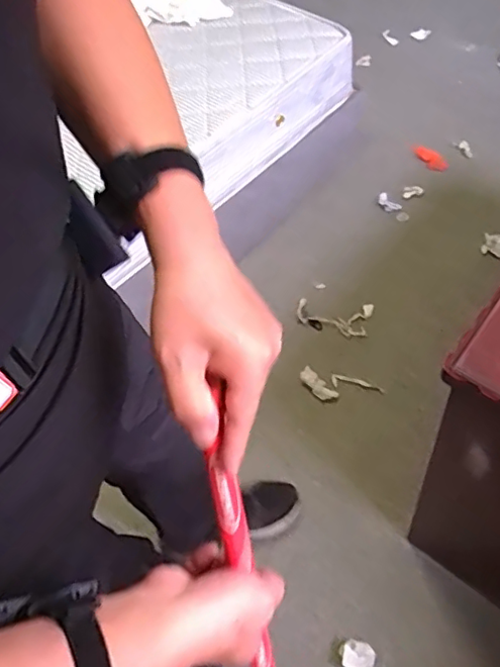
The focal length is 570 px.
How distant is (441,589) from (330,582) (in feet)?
0.748

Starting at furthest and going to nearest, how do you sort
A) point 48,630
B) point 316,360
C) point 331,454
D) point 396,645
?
point 316,360, point 331,454, point 396,645, point 48,630

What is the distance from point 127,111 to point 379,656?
3.719 feet

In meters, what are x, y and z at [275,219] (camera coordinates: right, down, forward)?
(0.080, -0.357, 1.741)

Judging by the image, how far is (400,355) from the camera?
4.903 feet

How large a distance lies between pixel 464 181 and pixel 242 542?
1605 mm

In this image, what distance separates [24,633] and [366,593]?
990mm

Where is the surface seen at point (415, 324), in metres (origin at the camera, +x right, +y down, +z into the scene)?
(0.458, -0.025, 1.534)

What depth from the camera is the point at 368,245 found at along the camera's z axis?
1704mm

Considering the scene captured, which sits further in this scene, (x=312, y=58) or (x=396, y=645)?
(x=312, y=58)

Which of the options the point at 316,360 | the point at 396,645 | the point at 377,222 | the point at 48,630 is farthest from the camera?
the point at 377,222

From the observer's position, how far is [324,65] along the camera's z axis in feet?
5.121

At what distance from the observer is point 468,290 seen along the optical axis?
1.562 metres

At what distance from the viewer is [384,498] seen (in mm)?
1313

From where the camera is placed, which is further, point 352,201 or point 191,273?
point 352,201

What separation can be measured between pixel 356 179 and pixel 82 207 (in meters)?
1.503

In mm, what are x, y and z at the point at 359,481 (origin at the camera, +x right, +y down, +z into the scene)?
(256, 340, 1343)

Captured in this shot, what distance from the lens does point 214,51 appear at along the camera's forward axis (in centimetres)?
161.6

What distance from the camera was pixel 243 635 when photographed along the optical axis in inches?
17.03

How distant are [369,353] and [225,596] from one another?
113.1 cm

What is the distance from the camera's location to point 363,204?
175.9 centimetres

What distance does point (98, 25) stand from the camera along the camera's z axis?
0.381 meters
